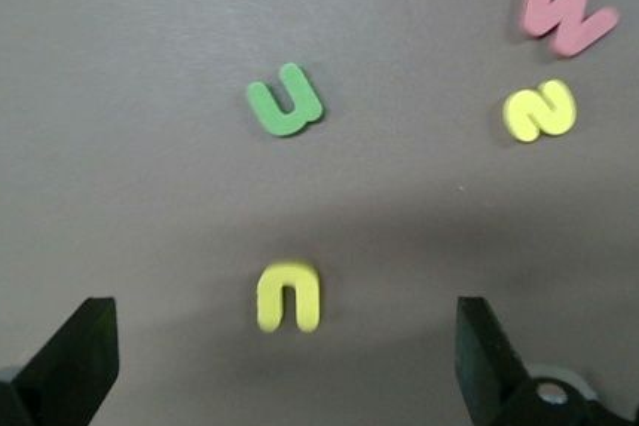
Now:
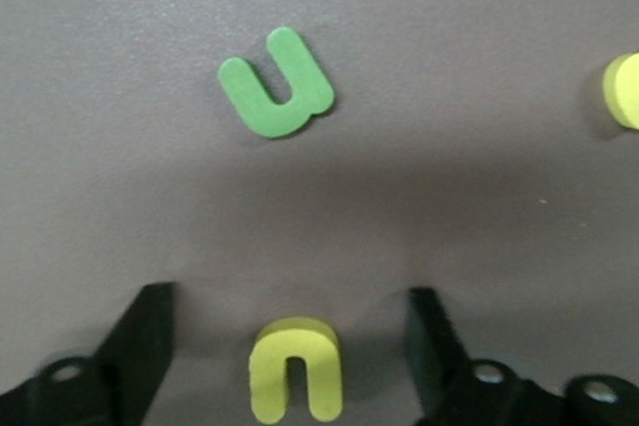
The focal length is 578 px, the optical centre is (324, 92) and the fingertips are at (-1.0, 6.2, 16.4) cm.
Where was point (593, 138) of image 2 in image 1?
[495, 146]
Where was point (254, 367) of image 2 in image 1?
[260, 291]
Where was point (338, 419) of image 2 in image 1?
[315, 331]
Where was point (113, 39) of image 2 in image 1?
[176, 66]
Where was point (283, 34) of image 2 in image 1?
[290, 68]
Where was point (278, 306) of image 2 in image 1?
[279, 252]
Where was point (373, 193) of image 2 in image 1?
[347, 177]
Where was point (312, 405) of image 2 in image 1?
[299, 320]
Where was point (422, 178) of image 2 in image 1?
[380, 169]
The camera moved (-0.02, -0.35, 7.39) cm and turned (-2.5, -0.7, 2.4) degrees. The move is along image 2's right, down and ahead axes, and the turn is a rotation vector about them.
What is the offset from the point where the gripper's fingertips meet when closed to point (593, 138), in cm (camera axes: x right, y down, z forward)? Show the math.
In image 1: (495, 146)
Lens distortion: small
With the camera's turn undone = (495, 146) rotated by (2.5, 0.7, -2.4) degrees = (504, 113)
Disparity in x = 504 - 593 = -89 px
Pixels from centre = 504 - 324 = 180 px
Depth = (focal length * move right - pixels from centre * move ahead) / disparity = (578 * (-0.02) - 180 * 7.39) / (-89) = (-11.56 - 1330.2) / (-89) = -1341.76 / (-89) = 15.1 cm
Right of the camera = (x - centre x) * depth / focal length = (593 - 324) * 15.1 / 578 = 7.0 cm
Down from the camera = (y - centre y) * depth / focal length = (138 - 92) * 15.1 / 578 = 1.2 cm
Offset = (right, down, depth) - fingertips = (7.0, 1.2, 15.1) - (-1.0, 6.2, 16.4) = (8.0, -5.0, -1.3) cm
Between the fingers? no
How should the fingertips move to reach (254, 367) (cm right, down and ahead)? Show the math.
In image 1: (260, 291)
Lens distortion: small
With the camera's turn undone = (260, 291) rotated by (2.5, 0.7, -2.4) degrees = (276, 265)
Disparity in y = 265 - 367 = -102 px
Pixels from centre = 265 - 92 = 173 px
Depth = (focal length * move down - pixels from centre * move ahead) / disparity = (578 * (-0.35) - 173 * 7.39) / (-102) = (-202.3 - 1278.47) / (-102) = -1480.77 / (-102) = 14.5 cm
Right of the camera = (x - centre x) * depth / focal length = (254 - 324) * 14.5 / 578 = -1.8 cm
Down from the camera = (y - centre y) * depth / focal length = (367 - 92) * 14.5 / 578 = 6.9 cm
Offset = (right, down, depth) - fingertips = (-1.8, 6.9, 14.5) - (-1.0, 6.2, 16.4) = (-0.8, 0.7, -1.9) cm
Between the fingers? yes
